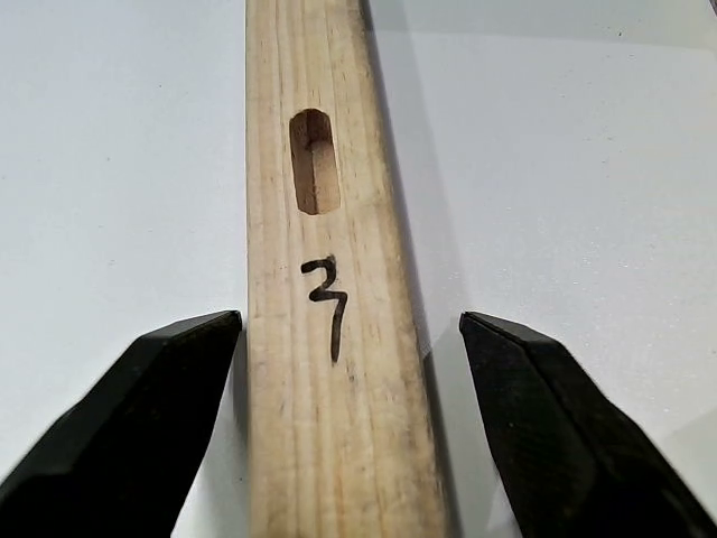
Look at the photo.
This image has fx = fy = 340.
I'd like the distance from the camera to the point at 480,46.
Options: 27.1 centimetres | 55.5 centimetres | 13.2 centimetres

13.2 centimetres

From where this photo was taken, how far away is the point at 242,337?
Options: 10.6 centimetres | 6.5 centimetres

10.6 centimetres

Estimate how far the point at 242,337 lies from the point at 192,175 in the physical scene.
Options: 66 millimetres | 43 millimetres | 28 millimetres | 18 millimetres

66 millimetres

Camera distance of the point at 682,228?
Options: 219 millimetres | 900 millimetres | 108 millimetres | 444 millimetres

108 millimetres

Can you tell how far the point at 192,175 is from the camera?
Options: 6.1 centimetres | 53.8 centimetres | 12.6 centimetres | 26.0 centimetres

12.6 centimetres

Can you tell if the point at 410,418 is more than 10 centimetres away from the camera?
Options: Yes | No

No

